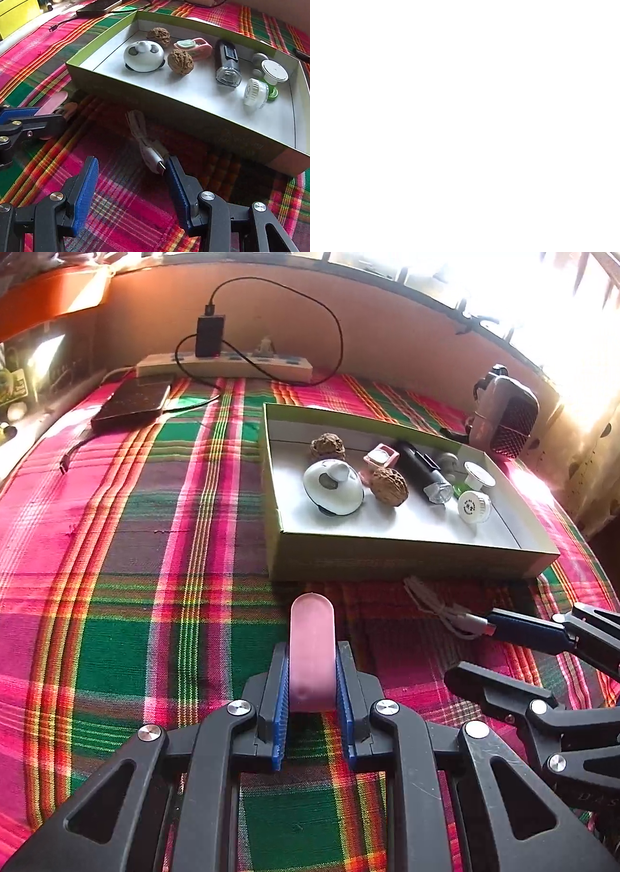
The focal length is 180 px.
Distance of the spot at pixel 235,34 from the lens? Use m. Format: JSON
Answer: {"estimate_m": 0.193}
Need the farther of the spot at pixel 222,130 and the spot at pixel 248,31 from the camera. Format: JSON
Answer: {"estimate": "spot at pixel 248,31"}
The spot at pixel 145,139 is how far from the camera? Use m. Format: JSON
Answer: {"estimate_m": 0.143}
distance camera the spot at pixel 65,202
Use m. Format: JSON
Answer: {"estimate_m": 0.070}
what is distance of the spot at pixel 26,186 to the camera
Use m. Format: JSON
Answer: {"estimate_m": 0.119}
Distance from the spot at pixel 65,202 to the spot at pixel 26,186? Use m. Format: JSON
Answer: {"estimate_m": 0.084}
